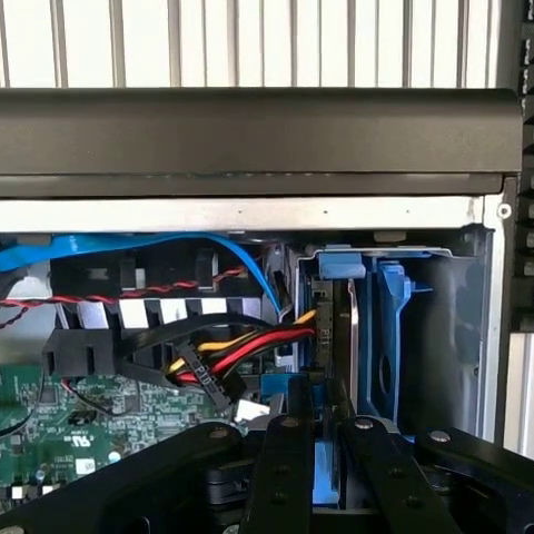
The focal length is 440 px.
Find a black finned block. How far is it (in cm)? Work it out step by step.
Pixel: (75, 353)
Endpoints: (42, 353), (114, 353)
Apparent span = 114 − 42 = 72 px
Actual span ≈ 3.7 cm
Depth = focal length × actual span / apparent span = 440 × 3.7 / 72 = 22.6 cm
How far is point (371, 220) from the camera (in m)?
0.147
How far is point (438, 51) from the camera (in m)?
0.318
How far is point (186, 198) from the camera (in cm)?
14.5
